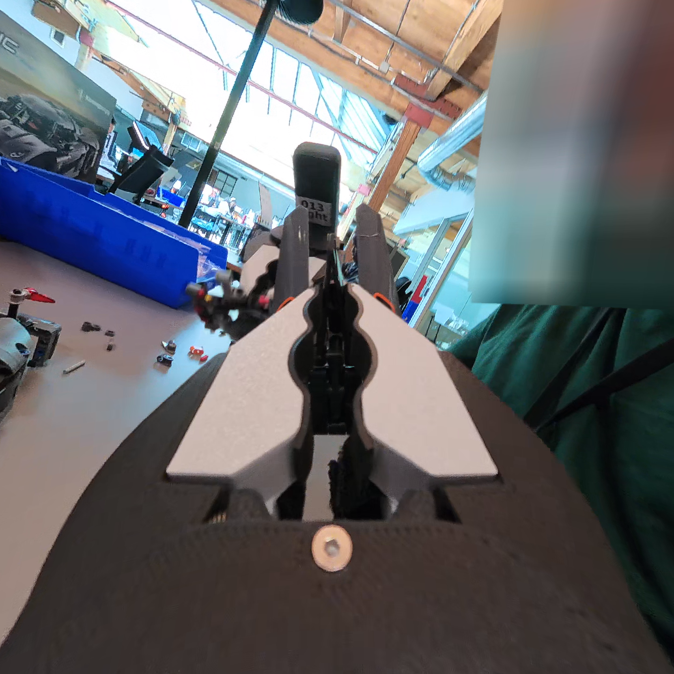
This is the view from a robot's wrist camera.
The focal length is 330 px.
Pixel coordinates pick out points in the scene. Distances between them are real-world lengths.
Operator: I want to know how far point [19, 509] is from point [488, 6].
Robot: 366.9 centimetres
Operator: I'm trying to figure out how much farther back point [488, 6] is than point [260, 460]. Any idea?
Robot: 231.6 centimetres
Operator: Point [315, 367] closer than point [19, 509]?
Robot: Yes
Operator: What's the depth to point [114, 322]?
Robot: 37.5 centimetres
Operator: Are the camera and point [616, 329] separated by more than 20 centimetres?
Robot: Yes
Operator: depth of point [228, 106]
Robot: 144.7 centimetres
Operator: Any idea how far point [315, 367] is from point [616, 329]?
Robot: 30.3 centimetres
